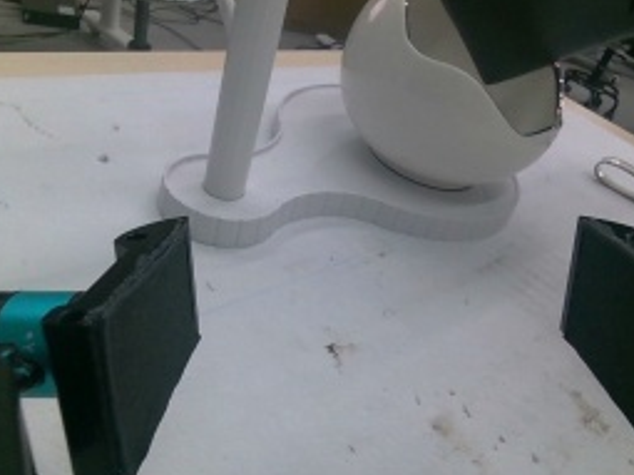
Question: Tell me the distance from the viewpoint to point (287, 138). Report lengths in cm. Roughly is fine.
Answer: approximately 33 cm

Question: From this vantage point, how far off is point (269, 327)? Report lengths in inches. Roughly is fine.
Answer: approximately 9 in

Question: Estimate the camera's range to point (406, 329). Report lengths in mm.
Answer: approximately 241 mm

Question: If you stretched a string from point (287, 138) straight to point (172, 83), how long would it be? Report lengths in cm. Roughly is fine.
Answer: approximately 10 cm

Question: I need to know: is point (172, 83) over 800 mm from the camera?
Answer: nope

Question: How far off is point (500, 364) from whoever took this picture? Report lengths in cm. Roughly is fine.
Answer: approximately 24 cm

